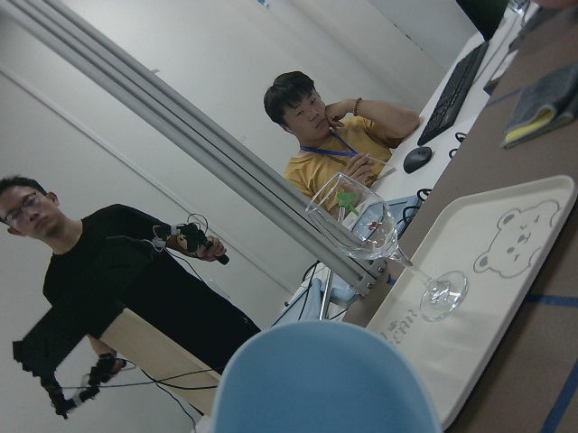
<question>For this photo, is pixel (576, 339) or pixel (402, 381) closer to the camera? Use a full sentence.</question>
<answer>In the depth comparison of pixel (576, 339) and pixel (402, 381), the closer one is pixel (402, 381).</answer>
<question>Is pixel (260, 275) more distant from the camera than 46 inches?</question>
<answer>Yes.</answer>
<question>Tell me how far into the scene pixel (105, 77) sits, measured from the camera. Use inches. Use a full sentence.</question>
<answer>Pixel (105, 77) sits 23.1 inches from the camera.</answer>
<question>From this vantage point, how far off is pixel (174, 297) (inches)? Use a full sentence.</question>
<answer>The distance between the lens and pixel (174, 297) is 58.4 inches.</answer>
<question>What is the distance between the camera and pixel (318, 202) (inches)? Use a full sentence.</question>
<answer>From the lens, pixel (318, 202) is about 18.6 inches away.</answer>
